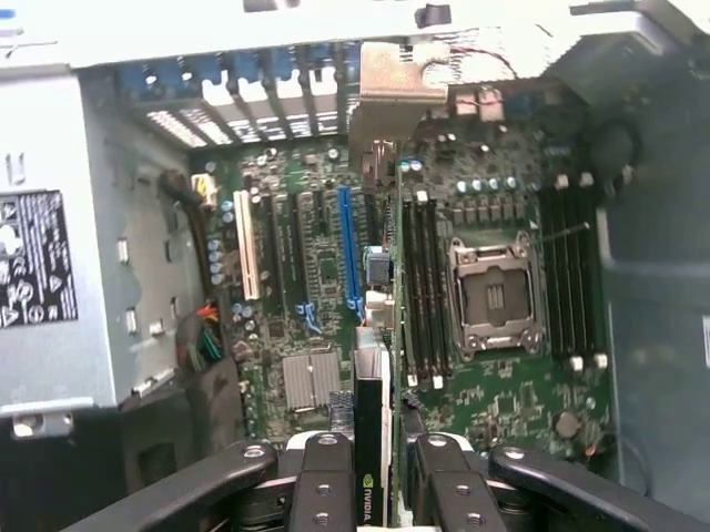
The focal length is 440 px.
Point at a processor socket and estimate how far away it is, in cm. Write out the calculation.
Position in the image: (494, 290)
Edge pixels: (490, 247), (499, 348)
Apparent span = sqrt((499 - 490)**2 + (348 - 247)**2) = 101 px
Physical span ~ 8.4 cm
Depth = focal length * physical span / apparent span = 440 * 8.4 / 101 = 36.6 cm
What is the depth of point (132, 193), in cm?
25.4
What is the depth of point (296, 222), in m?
0.35
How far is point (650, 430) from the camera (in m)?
0.32
